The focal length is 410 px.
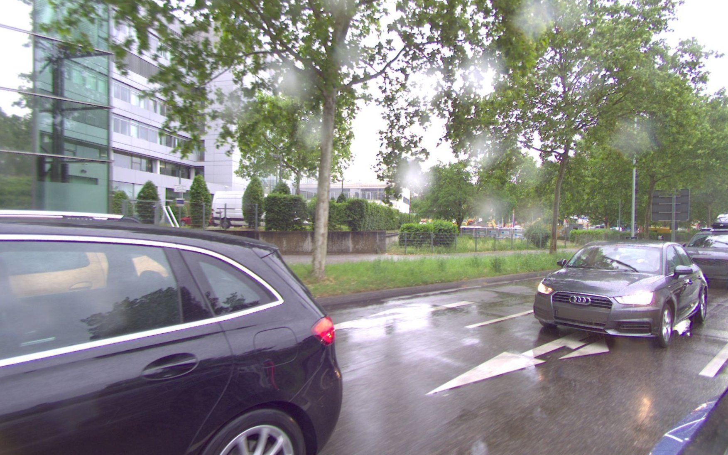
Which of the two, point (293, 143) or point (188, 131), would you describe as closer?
point (188, 131)

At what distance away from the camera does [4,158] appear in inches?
518

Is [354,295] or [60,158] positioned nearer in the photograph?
[354,295]

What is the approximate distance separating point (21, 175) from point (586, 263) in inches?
663

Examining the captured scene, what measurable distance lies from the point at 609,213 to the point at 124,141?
6204cm

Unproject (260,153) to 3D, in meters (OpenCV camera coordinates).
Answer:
(-10.10, -6.95, 39.76)

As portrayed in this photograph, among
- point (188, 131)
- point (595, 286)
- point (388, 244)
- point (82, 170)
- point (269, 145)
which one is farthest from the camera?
point (269, 145)

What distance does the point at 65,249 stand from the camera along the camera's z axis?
63.7 inches

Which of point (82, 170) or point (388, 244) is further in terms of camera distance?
point (388, 244)

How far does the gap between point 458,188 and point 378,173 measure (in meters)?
27.2

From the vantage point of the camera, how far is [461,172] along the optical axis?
4044 cm

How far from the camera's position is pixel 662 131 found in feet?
61.5

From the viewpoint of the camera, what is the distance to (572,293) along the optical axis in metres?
5.97

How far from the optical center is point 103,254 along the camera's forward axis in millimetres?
1833

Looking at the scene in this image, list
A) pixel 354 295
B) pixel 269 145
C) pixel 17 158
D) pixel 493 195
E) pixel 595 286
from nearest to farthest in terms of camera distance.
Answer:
pixel 595 286 → pixel 354 295 → pixel 17 158 → pixel 269 145 → pixel 493 195

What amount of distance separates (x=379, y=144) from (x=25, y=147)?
39.4 feet

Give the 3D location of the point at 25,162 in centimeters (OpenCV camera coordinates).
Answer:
(-1148, -213, 1354)

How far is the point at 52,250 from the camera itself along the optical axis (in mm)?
1584

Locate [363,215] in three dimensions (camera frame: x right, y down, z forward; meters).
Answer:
(-0.03, -0.70, 24.70)

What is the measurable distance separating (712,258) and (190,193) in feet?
69.8

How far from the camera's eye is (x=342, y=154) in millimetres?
35089

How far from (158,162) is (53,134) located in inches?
1634

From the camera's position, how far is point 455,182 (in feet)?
136
